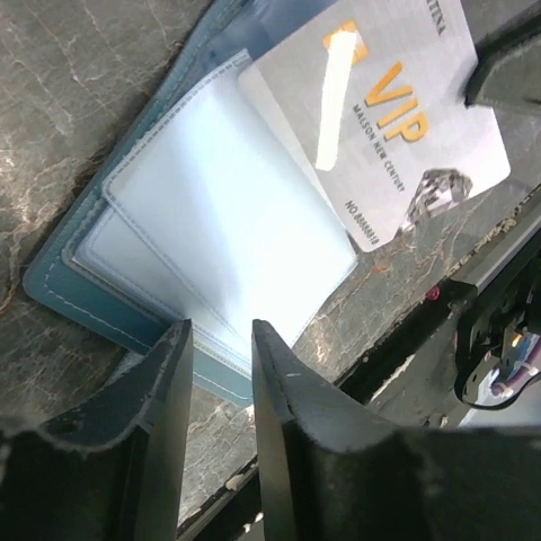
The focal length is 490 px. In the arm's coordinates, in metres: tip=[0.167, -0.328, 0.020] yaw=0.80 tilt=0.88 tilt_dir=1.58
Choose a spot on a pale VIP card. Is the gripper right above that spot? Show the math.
Pale VIP card: at (353, 90)
Spot straight below the gripper: (212, 329)
Offset right in the image: about 0.029 m
Offset up in the image: about 0.070 m
Image right, in the arm's axes = (cos(yaw), sin(yaw)) = (cos(0.80), sin(0.80)) = (0.697, 0.717)
Image up, in the arm's axes = (-sin(yaw), cos(yaw)) = (-0.717, 0.697)
Move = offset right * image right + offset up * image up = 0.029 * (0.697, 0.717) + 0.070 * (-0.717, 0.697) = (-0.030, 0.070) m
Goal = tip + move = (0.167, -0.328) + (-0.030, 0.070) = (0.137, -0.258) m
Length of the move = sqrt((-0.030)^2 + 0.070^2) = 0.076 m
Lined up (within 0.02 m)? 0.076 >= 0.02, so no
